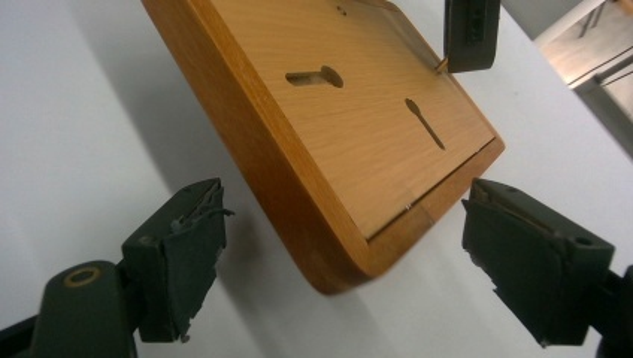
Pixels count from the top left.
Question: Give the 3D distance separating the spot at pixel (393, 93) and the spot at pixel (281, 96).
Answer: 3.1 inches

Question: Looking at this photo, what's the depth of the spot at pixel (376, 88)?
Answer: 5.4 inches

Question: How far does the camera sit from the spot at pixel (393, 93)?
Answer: 5.7 inches

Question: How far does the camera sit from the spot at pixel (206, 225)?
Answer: 3.1 inches

